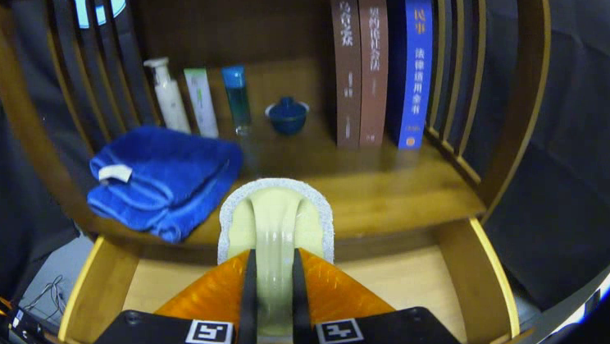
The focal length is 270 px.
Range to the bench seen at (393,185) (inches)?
13.5 in

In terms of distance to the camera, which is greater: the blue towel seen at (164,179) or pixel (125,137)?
pixel (125,137)

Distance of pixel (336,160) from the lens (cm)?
40.1 cm

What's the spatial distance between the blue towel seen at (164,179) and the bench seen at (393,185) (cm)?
28.8 cm

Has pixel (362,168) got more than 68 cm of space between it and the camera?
no

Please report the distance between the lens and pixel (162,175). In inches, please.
11.4 in

